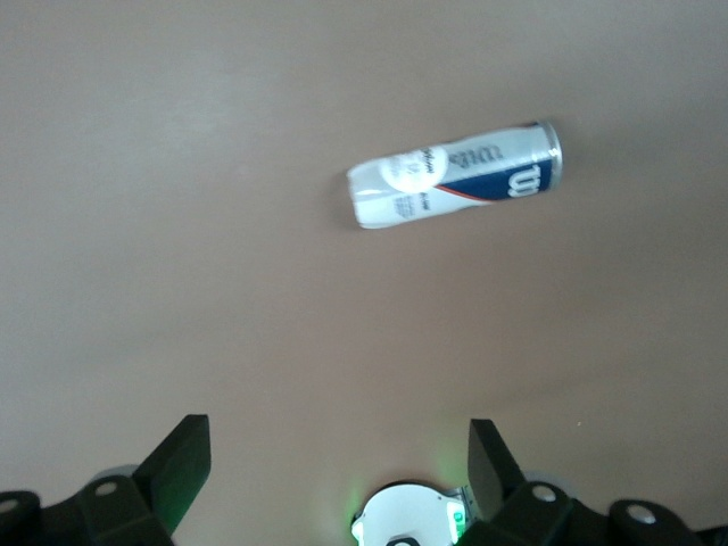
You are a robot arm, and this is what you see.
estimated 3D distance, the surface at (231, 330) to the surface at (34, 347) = 28.1 cm
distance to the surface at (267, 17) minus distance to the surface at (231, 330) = -14.0 cm
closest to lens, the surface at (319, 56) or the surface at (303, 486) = the surface at (319, 56)
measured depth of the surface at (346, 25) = 46.1 cm
